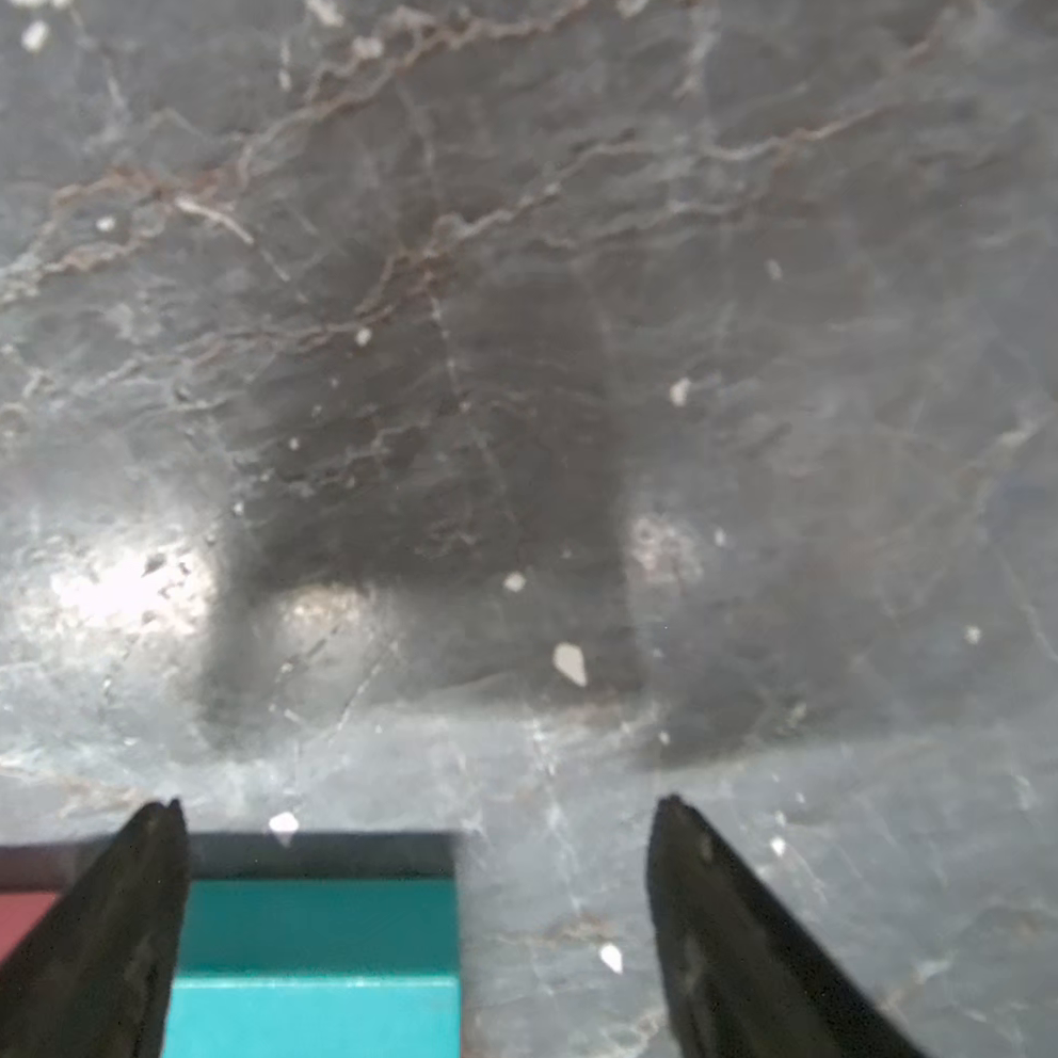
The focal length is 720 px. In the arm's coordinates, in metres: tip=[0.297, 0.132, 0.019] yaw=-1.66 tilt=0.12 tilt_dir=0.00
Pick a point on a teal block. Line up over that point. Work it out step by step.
Teal block: pixel (318, 962)
Spot straight below the gripper: (439, 768)
Gap right in the picture ~ -0.017 m
Gap up in the picture ~ -0.024 m
Picture right, in the arm's axes = (cos(yaw), sin(yaw)) = (cos(-1.66), sin(-1.66)) = (-0.089, -0.996)
Picture up, in the arm's axes = (-sin(yaw), cos(yaw)) = (0.996, -0.089)
Move = gap right * picture right + gap up * picture up = -0.017 * (-0.089, -0.996) + (-0.024) * (0.996, -0.089) = (-0.022, 0.019) m
Target = tip + move = (0.297, 0.132) + (-0.022, 0.019) = (0.275, 0.151) m
Distance to move = sqrt((-0.022)**2 + 0.019**2) = 0.029 m
Already lined up (within 0.02 m)? 0.029 >= 0.02, so no
